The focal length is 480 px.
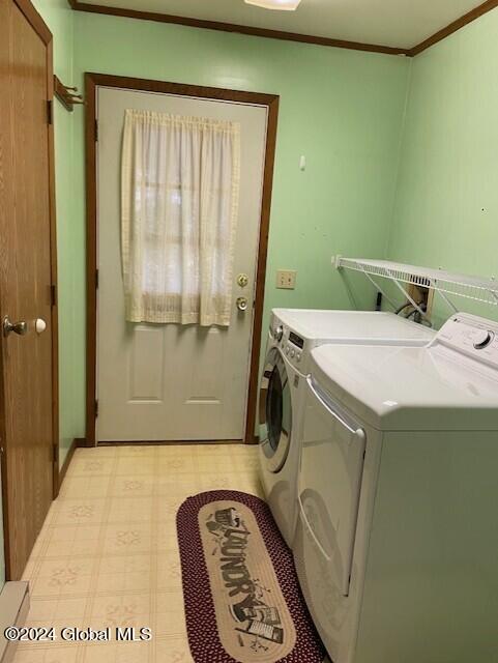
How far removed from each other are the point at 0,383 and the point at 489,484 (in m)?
1.46

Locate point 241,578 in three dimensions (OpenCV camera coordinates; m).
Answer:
(-0.03, 0.97, 1.87)

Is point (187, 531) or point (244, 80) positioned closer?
point (187, 531)

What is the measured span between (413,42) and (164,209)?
64.2 inches

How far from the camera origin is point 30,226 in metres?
1.75

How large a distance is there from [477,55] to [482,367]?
4.89ft

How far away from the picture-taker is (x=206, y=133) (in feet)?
8.53

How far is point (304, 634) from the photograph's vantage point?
163 centimetres

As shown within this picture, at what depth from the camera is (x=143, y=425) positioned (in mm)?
2910

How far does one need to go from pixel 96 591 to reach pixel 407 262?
7.19ft

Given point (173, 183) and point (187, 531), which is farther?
point (173, 183)

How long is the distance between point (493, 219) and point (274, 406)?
125 centimetres

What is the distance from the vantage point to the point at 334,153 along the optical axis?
277cm

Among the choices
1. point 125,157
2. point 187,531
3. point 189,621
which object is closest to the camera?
point 189,621

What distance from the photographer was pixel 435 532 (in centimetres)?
130

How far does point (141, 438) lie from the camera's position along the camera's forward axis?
2.93m

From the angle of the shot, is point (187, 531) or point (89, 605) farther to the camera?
point (187, 531)

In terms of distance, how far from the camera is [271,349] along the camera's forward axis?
88.7 inches

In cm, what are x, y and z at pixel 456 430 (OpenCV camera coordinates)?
(54, 26, 125)

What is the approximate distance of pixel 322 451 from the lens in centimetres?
152

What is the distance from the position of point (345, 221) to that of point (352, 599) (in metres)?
2.11

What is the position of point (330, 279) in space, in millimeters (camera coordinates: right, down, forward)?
(502, -321, 2918)

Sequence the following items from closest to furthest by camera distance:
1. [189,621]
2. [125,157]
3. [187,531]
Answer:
[189,621] → [187,531] → [125,157]
